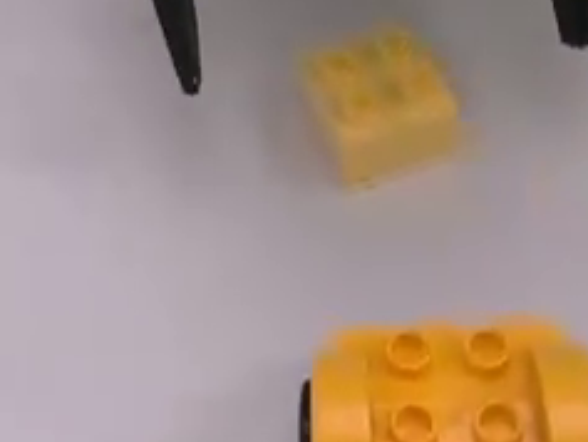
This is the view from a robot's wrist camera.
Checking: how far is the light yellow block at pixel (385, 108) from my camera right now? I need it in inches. The depth is 10.0 in.
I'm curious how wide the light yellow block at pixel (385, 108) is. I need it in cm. 3.5 cm
